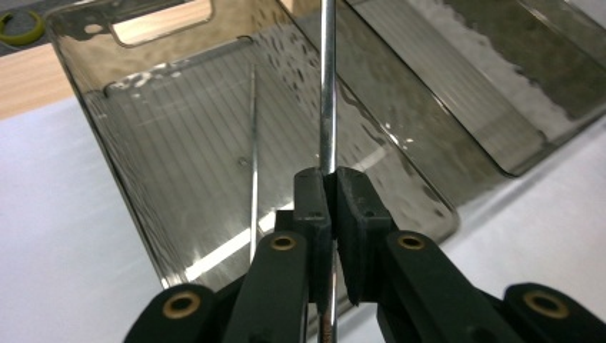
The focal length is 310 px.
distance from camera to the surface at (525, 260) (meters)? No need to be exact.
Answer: 0.25 m
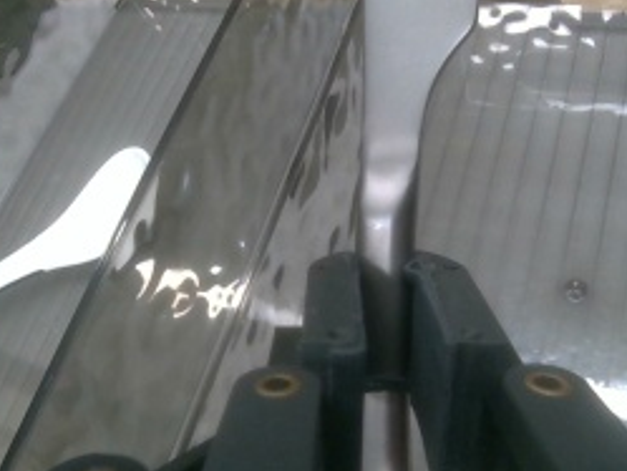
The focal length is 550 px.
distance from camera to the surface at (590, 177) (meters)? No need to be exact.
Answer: 0.20 m
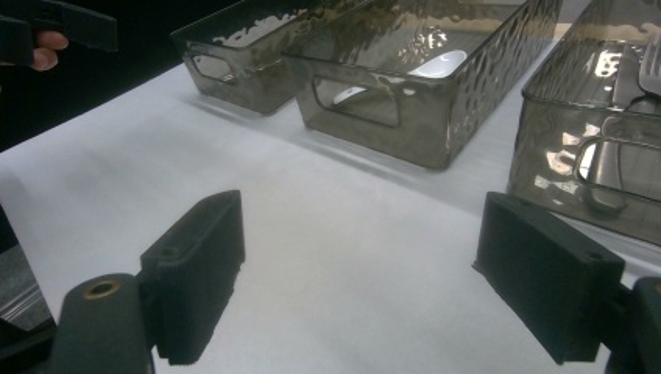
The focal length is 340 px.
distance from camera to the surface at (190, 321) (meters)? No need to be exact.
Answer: 0.07 m
